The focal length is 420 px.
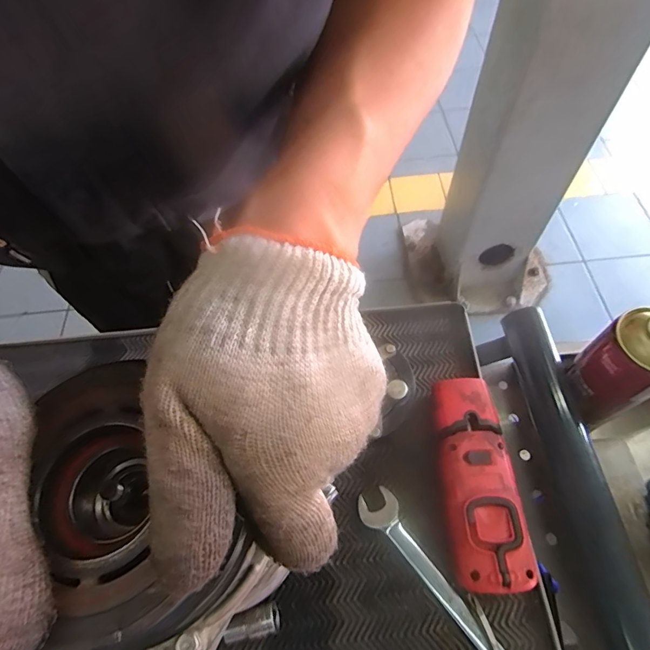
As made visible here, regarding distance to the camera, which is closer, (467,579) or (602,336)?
(467,579)

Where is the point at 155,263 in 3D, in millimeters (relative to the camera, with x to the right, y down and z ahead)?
(-174, -63, 434)

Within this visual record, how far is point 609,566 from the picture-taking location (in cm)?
34.3

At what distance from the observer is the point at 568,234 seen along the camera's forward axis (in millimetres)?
1494

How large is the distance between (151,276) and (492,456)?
0.37m

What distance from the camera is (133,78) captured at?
0.585 feet

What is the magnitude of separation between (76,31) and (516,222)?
119.9 cm

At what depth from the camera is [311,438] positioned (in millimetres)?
155

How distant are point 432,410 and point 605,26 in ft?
2.54

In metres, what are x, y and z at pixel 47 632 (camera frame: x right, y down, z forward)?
(-0.093, 0.102, 0.141)

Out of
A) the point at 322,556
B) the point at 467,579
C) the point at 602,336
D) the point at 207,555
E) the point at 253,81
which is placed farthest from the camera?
the point at 602,336

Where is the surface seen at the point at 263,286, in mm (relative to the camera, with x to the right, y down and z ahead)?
(-24, -15, 163)

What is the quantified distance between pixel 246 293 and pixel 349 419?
63 mm

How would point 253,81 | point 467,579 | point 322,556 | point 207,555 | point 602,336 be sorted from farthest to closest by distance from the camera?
point 602,336, point 467,579, point 253,81, point 322,556, point 207,555

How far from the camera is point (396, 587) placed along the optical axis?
32.5cm

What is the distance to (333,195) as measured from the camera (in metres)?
0.19

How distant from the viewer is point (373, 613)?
1.046 ft

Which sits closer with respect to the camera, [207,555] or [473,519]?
[207,555]

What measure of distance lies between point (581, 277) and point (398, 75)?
1.49 m

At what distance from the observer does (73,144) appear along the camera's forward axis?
0.645 ft

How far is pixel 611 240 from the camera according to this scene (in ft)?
4.69

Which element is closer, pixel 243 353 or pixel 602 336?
pixel 243 353
